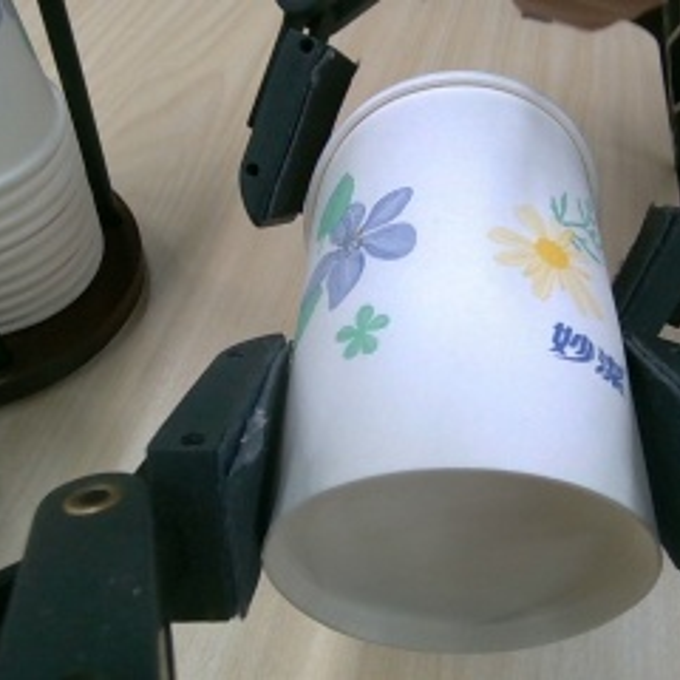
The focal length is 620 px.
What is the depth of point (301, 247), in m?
0.24
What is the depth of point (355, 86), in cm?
32.1
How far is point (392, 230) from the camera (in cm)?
8.3
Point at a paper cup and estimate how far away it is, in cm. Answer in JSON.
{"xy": [463, 542], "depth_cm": 7.4}
